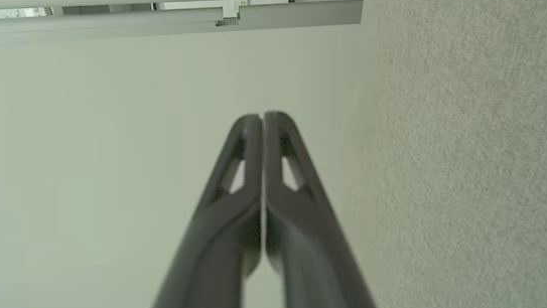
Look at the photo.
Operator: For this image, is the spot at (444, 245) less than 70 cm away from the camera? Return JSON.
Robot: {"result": true}
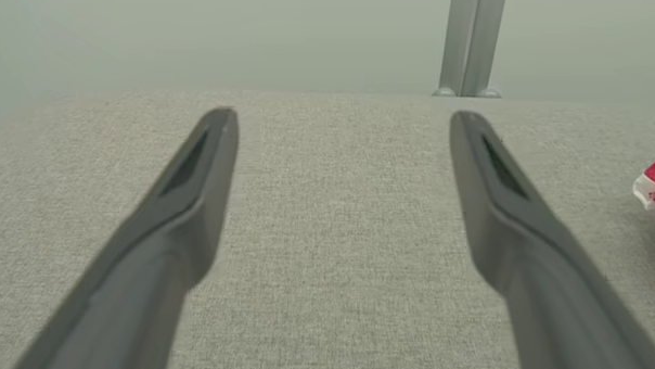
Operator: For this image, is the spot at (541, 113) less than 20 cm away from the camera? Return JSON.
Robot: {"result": false}
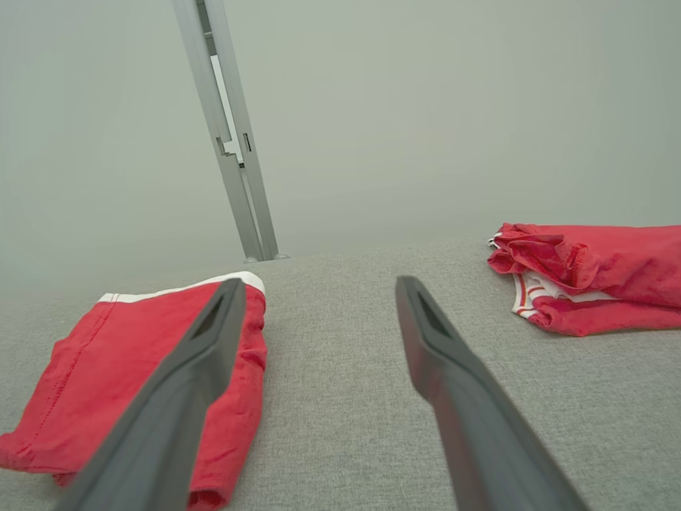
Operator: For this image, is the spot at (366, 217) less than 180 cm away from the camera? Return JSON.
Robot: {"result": true}
